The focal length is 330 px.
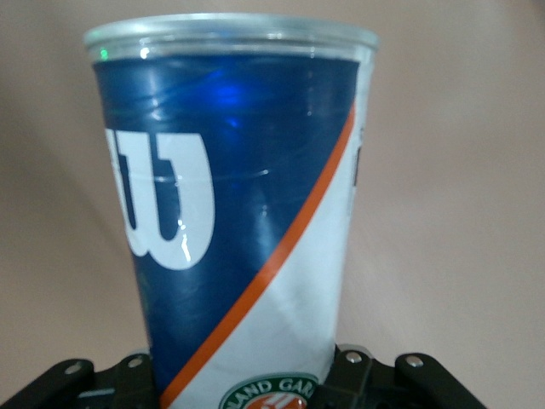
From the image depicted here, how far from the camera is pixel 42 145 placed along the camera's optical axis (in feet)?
1.082

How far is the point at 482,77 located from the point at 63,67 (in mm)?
411

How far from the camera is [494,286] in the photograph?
335mm

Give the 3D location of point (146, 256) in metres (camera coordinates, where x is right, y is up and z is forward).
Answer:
(-0.037, -0.015, 0.096)

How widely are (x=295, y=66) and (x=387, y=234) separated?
284 millimetres

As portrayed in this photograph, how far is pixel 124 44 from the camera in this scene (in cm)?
7.7

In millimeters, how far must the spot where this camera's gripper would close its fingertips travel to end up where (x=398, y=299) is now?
226

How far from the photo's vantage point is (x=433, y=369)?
0.103 meters

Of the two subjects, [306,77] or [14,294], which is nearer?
[306,77]

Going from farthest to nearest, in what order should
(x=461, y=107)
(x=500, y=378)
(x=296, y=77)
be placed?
1. (x=500, y=378)
2. (x=461, y=107)
3. (x=296, y=77)

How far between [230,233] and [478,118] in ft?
1.087

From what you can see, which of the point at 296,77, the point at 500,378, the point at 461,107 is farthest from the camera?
the point at 500,378

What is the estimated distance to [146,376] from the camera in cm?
10.4

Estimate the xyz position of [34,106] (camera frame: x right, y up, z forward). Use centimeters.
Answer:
(-23.9, 9.9, 32.5)

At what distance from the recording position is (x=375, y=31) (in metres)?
0.316

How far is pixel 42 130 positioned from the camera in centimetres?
32.8

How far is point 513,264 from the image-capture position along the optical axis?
1.092 ft

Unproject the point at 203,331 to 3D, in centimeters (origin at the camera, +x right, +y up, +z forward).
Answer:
(-2.0, -3.5, 9.3)

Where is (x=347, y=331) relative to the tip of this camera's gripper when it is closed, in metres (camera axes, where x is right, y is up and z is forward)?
(0.087, -0.070, 0.178)

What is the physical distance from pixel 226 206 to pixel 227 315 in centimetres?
3.2

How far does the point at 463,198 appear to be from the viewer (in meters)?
0.329

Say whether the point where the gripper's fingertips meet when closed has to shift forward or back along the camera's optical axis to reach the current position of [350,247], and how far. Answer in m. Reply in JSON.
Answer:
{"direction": "forward", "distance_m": 0.171}

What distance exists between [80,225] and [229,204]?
12.48 inches

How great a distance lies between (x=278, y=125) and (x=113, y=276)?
32.4 centimetres

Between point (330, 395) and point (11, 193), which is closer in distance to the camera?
point (330, 395)

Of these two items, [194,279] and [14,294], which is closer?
[194,279]

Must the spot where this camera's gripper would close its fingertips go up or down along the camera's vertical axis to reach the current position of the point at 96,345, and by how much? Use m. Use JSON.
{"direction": "down", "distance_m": 0.089}
